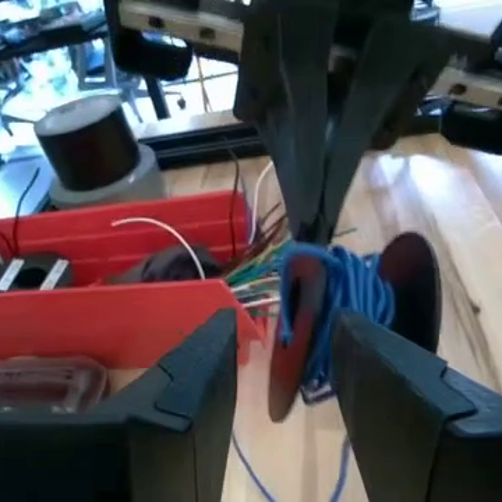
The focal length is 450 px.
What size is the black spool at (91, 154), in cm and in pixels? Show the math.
Real span ~ 11.0 cm
Edge pixels: (72, 102), (104, 186)
Apparent span = sqrt((104 - 72)**2 + (186 - 102)**2) = 90 px
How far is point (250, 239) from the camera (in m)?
0.360
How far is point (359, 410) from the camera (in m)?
0.083
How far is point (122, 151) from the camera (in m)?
0.520
